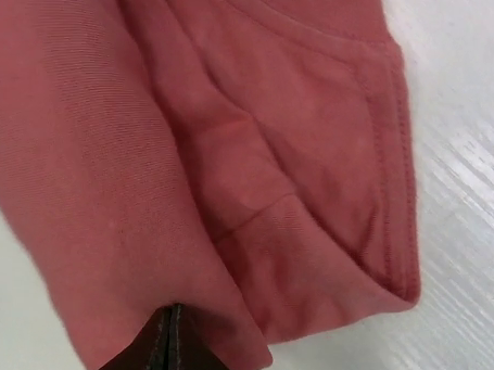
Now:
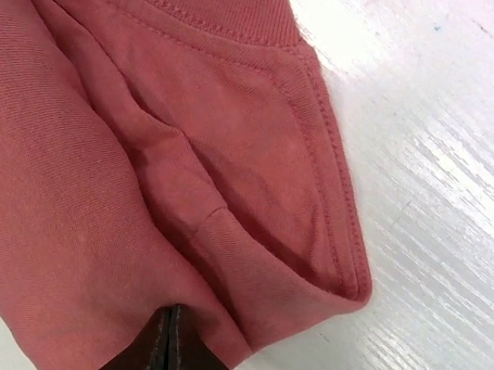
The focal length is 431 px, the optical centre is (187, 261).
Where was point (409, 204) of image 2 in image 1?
[467, 198]
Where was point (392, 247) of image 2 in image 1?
[444, 241]
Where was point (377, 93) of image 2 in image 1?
[444, 85]
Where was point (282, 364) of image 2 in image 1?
[321, 349]
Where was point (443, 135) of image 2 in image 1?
out of view
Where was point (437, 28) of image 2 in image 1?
out of view
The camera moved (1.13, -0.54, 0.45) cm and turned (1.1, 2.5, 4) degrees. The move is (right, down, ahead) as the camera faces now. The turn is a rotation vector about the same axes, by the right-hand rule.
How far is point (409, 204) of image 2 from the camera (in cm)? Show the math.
Match in image 1: (467, 198)
Lens distortion: small
With the camera's turn undone = (467, 198) rotated by (-1.1, -2.5, -4) degrees = (436, 190)
Shift in x = 436 - 409 = 27 px
Pixels from centre = 436 - 187 = 249 px
Depth = (focal length · move right - pixels from centre · move ahead) / shift = (431 · 1.13 - 249 · 0.45) / 27 = (487.03 - 112.05) / 27 = 374.98 / 27 = 13.9 cm
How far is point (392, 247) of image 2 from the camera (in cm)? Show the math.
Match in image 1: (444, 241)
Lens distortion: small
With the camera's turn undone = (444, 241) rotated by (-1.1, -2.5, -4) degrees = (417, 233)
Shift in x = 417 - 392 = 25 px
Pixels from centre = 417 - 187 = 230 px
Depth = (focal length · move right - pixels from centre · move ahead) / shift = (431 · 1.13 - 230 · 0.45) / 25 = (487.03 - 103.5) / 25 = 383.53 / 25 = 15.3 cm
